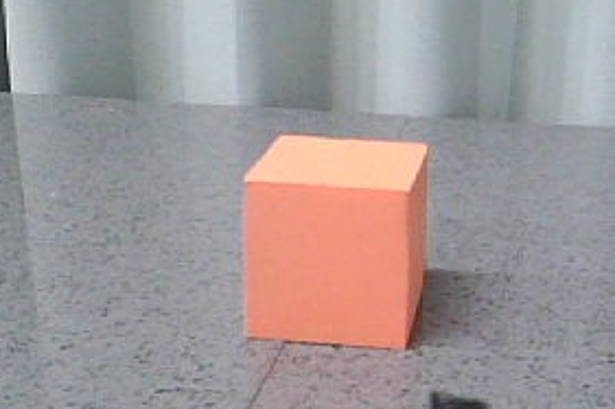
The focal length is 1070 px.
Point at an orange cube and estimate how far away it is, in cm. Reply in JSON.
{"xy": [338, 239], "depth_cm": 38.5}
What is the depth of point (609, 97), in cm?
70.8
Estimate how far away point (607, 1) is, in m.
0.69
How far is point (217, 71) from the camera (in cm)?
73.4
